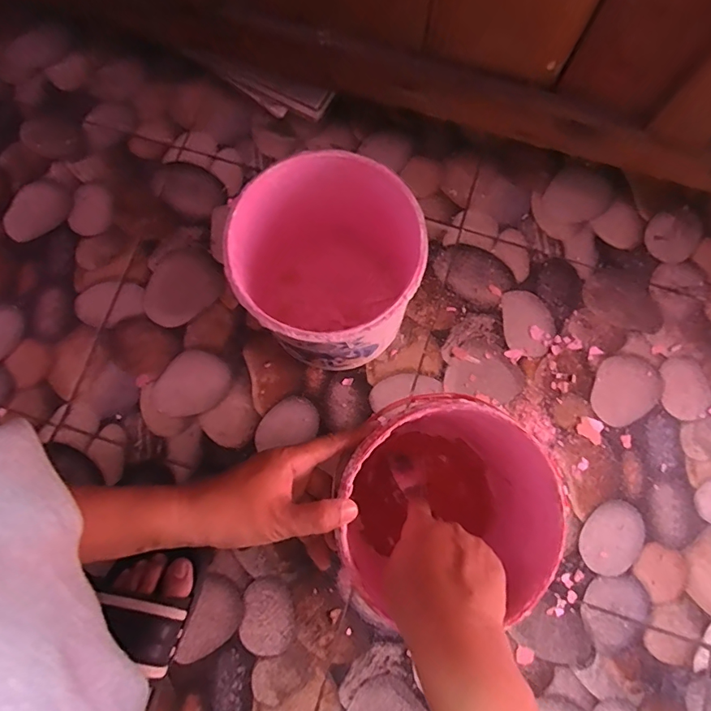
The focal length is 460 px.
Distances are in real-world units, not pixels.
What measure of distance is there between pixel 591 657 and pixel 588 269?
457 mm

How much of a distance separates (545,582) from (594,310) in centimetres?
36.8

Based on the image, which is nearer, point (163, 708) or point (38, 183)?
point (163, 708)

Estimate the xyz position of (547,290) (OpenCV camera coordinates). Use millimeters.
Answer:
(247, -84, 586)

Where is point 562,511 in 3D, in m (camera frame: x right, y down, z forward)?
(0.159, 0.120, 0.350)

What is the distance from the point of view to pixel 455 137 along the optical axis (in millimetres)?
631

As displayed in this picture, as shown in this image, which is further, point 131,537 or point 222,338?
point 222,338

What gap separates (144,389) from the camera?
575mm

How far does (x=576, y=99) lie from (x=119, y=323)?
1.931ft

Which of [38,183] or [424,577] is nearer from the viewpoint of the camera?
[424,577]

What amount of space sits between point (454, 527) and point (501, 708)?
4.78 inches

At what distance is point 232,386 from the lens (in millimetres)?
573

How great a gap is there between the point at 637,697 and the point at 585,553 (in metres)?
0.15

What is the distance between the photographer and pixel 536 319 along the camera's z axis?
580mm

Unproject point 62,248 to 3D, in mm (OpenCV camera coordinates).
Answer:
(-395, -144, 616)

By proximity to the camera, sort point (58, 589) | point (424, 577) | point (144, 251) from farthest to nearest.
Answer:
point (144, 251), point (424, 577), point (58, 589)

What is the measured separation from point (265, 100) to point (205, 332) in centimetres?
32.2

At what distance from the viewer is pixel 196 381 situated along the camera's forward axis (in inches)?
22.70

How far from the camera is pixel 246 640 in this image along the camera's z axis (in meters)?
0.51

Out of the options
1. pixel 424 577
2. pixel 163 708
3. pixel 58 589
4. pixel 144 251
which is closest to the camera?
pixel 58 589

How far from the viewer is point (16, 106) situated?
0.66 meters

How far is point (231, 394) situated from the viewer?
1.872 feet

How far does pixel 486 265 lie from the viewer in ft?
1.95
